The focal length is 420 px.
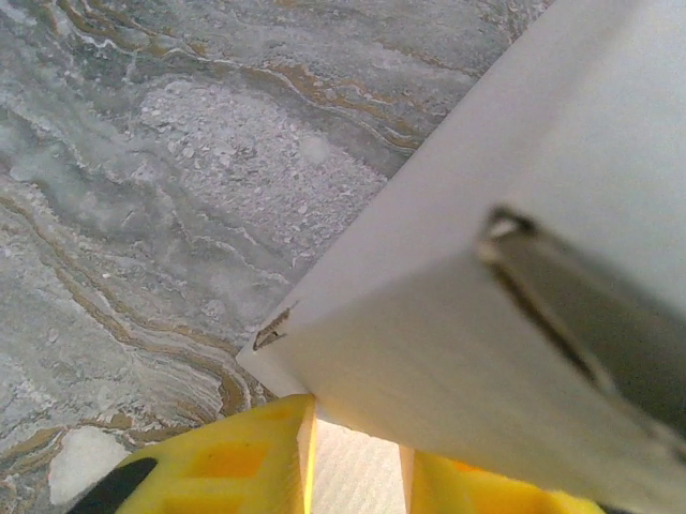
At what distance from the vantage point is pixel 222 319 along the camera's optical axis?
0.138 m

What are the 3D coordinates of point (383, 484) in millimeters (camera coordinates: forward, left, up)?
(138, -11, -75)

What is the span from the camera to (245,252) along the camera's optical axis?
147mm

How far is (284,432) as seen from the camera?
0.071 m

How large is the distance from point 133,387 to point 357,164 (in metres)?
0.113

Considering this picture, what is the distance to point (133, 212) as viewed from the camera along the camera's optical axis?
0.139 meters

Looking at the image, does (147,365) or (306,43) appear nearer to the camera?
(147,365)

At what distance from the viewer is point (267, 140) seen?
163mm

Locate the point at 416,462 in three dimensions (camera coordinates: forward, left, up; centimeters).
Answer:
(6.8, -1.1, -3.3)

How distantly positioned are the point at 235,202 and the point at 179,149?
0.091 feet

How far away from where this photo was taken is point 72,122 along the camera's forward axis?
142mm

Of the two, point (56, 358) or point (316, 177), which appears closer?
point (56, 358)

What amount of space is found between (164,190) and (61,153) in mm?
34

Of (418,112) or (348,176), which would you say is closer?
(348,176)

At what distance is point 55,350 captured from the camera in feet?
0.397

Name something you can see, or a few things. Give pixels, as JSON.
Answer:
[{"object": "white box panel", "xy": [461, 343]}, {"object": "dark slit", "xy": [568, 311]}]

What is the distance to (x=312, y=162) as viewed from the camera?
0.166 meters

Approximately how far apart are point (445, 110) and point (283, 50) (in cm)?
7.7
